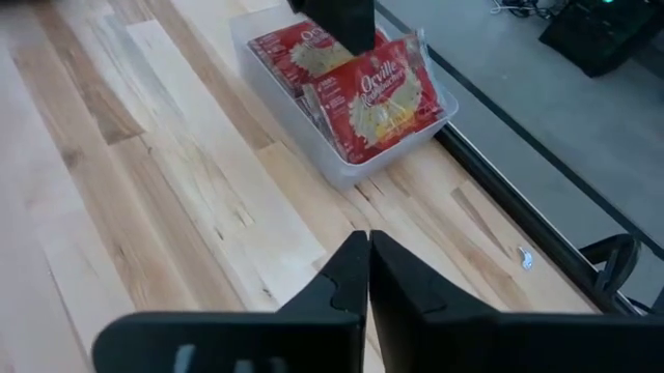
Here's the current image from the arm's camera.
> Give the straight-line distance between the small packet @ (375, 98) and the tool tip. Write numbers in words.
Thirty-three centimetres.
